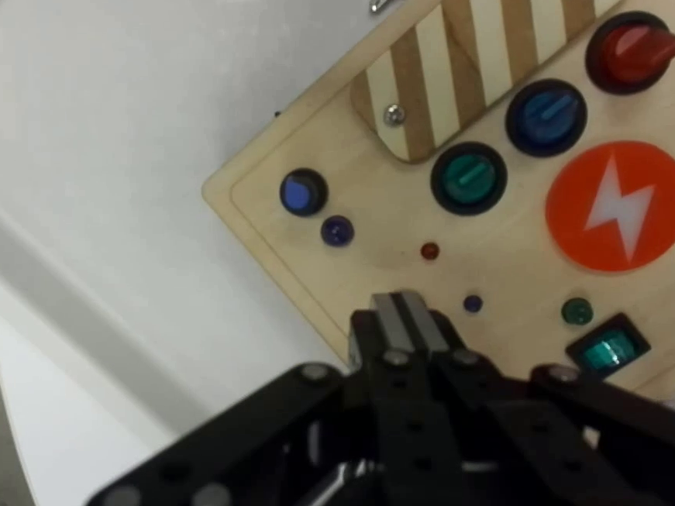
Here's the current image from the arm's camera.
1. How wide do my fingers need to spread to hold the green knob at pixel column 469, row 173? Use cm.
1.5 centimetres.
